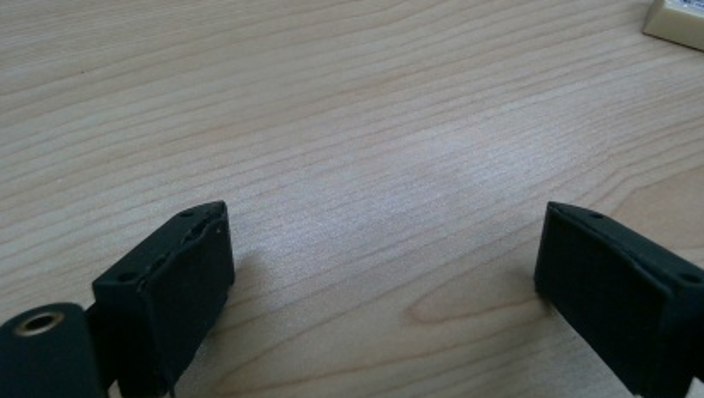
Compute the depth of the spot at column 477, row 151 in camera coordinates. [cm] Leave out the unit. 12.2
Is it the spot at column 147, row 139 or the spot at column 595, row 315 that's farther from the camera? spot at column 147, row 139
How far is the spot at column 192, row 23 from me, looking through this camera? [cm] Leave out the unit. 15.0
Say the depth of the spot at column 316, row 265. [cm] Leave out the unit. 10.3
